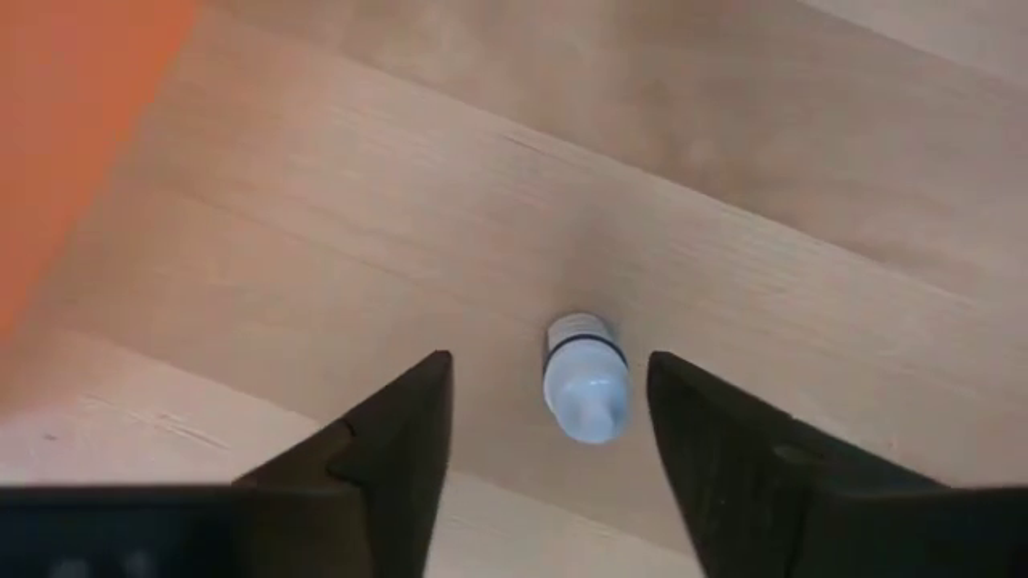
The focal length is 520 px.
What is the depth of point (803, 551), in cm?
6.2
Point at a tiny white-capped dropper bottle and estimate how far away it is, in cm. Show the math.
Location: (583, 381)
Endpoints: (543, 378), (630, 378)
Size in pixels = 630 - 543 = 87 px
Actual size ≈ 1.8 cm
Distance = focal length · actual size / size in pixels = 520 · 1.8 / 87 = 10.8 cm
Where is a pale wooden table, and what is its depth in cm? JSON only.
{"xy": [482, 209], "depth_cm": 13.4}
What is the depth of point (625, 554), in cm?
14.9
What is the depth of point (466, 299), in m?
0.139
